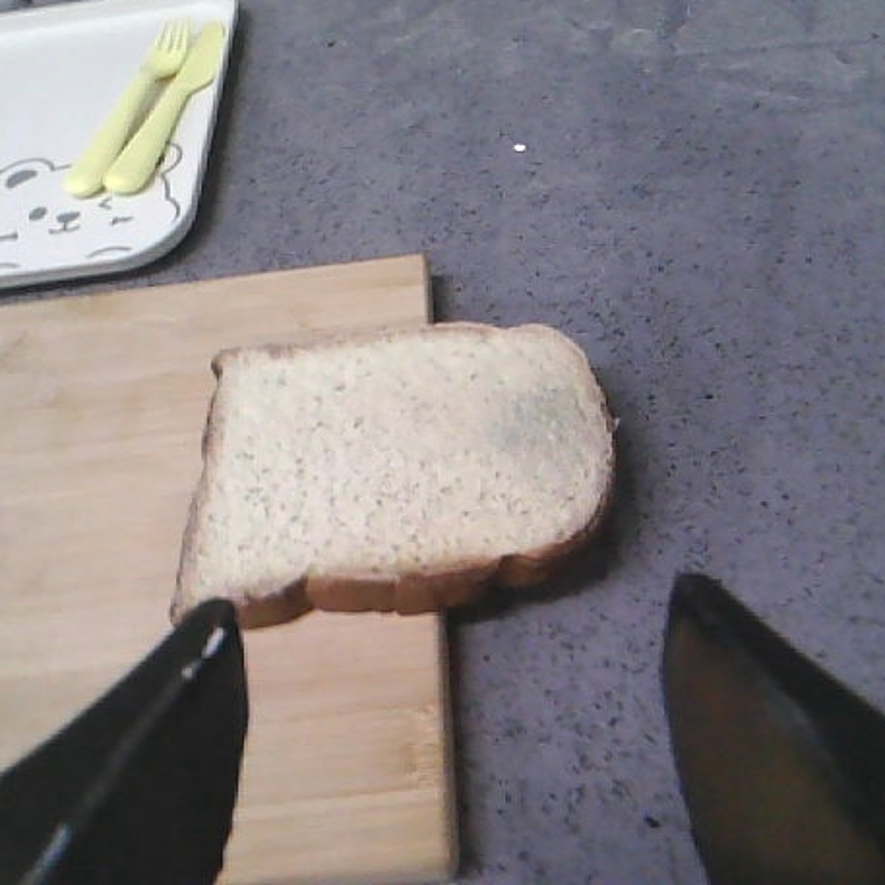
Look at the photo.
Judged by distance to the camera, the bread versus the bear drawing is closer.
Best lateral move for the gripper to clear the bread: right.
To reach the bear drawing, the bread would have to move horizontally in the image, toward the left.
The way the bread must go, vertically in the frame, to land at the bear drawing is up.
